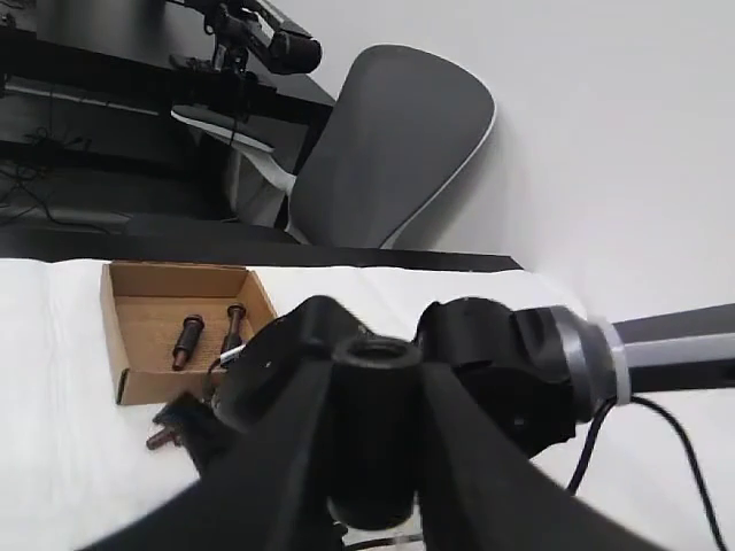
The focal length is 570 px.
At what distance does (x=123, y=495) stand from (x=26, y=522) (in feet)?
0.197

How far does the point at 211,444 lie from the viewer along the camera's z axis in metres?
0.326

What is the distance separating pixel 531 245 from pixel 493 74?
13.60 inches

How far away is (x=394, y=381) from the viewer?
0.345ft

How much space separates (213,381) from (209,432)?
16.6cm

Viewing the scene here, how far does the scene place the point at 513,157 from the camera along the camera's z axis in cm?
107.3

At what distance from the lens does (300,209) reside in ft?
4.641

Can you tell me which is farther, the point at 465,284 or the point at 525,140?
the point at 525,140

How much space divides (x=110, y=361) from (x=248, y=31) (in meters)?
0.998

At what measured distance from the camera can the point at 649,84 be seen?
860 millimetres

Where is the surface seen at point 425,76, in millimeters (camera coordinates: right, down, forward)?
(121, -371, 1206)

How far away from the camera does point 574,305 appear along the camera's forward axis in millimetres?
961

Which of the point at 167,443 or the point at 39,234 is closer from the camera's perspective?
the point at 167,443

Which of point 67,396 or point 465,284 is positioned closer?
point 67,396

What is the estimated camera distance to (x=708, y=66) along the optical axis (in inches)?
31.17

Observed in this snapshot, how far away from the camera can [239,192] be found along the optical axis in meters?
2.170

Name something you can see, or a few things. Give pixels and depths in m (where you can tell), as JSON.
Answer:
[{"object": "black sleeve", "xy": [370, 441], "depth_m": 0.106}, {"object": "cardboard box", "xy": [124, 346]}]

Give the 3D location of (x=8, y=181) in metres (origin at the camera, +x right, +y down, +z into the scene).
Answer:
(-1.206, -0.232, 1.920)
